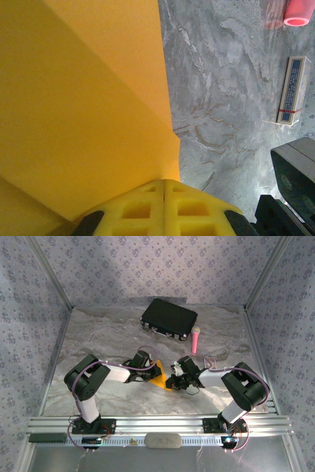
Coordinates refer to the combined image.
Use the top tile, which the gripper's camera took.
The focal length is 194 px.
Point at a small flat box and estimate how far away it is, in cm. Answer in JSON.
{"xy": [293, 91], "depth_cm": 24.5}
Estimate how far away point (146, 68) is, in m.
0.074
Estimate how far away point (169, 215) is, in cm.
6.0
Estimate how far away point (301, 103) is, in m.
0.273
